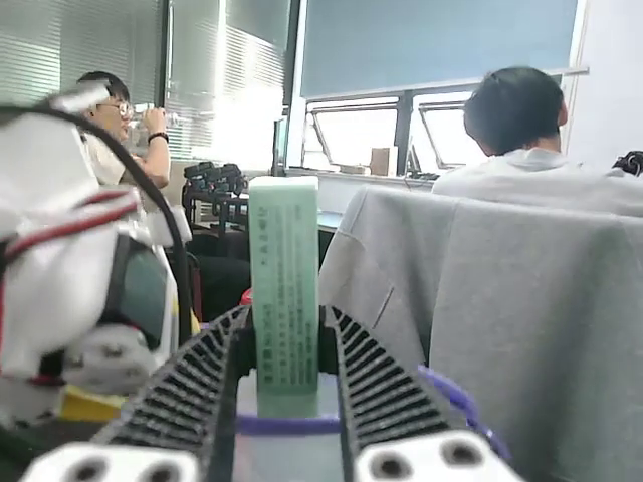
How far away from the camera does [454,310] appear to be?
2.187 feet

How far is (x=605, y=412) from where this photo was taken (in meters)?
0.571

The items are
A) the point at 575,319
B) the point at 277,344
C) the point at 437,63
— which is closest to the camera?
the point at 277,344

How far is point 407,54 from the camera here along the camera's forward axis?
301.0 cm

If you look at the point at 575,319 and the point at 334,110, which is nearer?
the point at 575,319

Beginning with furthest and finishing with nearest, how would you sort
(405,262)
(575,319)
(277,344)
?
(405,262) > (575,319) > (277,344)

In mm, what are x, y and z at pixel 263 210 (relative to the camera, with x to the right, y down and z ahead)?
(-14, -7, 118)

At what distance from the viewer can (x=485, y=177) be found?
810mm

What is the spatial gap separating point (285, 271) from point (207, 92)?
367.6cm

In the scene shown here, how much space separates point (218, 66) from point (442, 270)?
129.85 inches

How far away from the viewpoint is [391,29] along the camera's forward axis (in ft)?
10.125

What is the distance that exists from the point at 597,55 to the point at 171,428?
2.772m

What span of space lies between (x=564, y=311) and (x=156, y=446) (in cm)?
60.3

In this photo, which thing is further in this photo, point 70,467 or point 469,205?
point 469,205

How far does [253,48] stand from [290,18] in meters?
0.440

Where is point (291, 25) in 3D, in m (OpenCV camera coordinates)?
(-0.203, -1.760, 3.788)

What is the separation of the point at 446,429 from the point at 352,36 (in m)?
3.594

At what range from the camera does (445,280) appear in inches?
26.62

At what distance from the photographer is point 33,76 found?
2.810m

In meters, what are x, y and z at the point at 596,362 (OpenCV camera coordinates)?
(0.354, 0.157, 0.576)

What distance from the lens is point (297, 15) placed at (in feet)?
12.316

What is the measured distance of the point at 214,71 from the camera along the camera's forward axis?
11.543 ft
